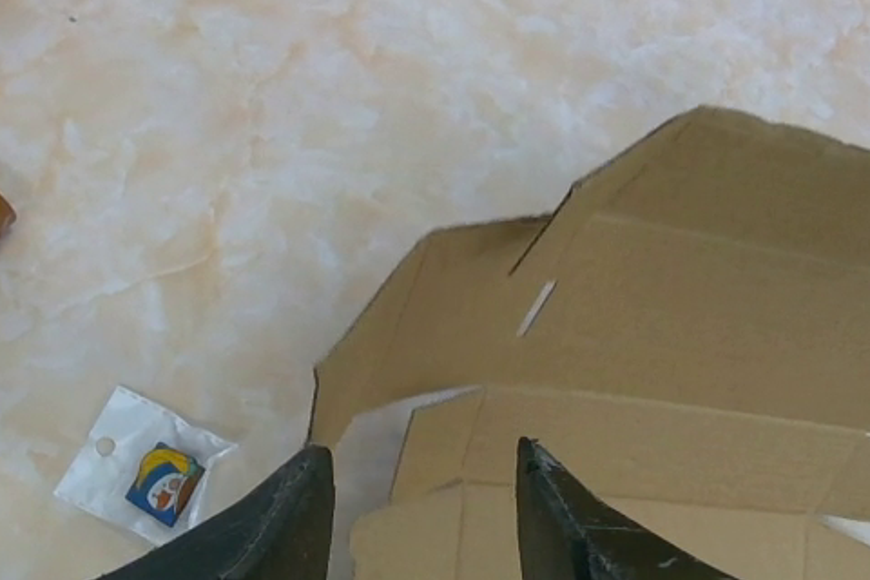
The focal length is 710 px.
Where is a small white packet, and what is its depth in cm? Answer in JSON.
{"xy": [140, 473], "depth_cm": 28.7}
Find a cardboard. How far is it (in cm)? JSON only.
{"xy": [707, 332], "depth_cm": 24.2}
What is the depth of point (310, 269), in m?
0.338
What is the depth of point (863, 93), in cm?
45.1
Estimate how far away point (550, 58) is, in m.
0.406
